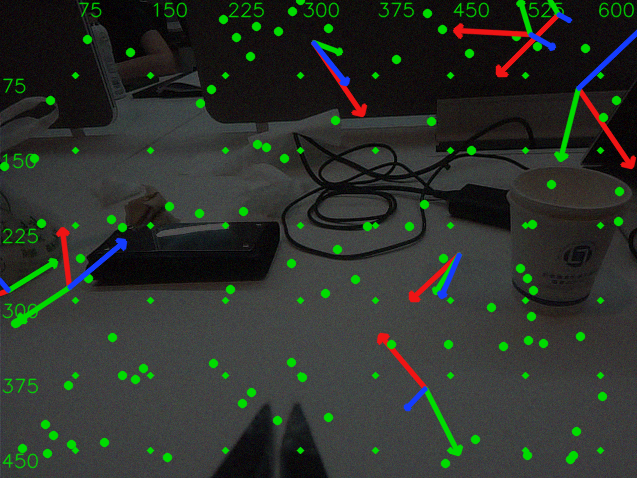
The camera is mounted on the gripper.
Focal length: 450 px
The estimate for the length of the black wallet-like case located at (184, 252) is 181mm.
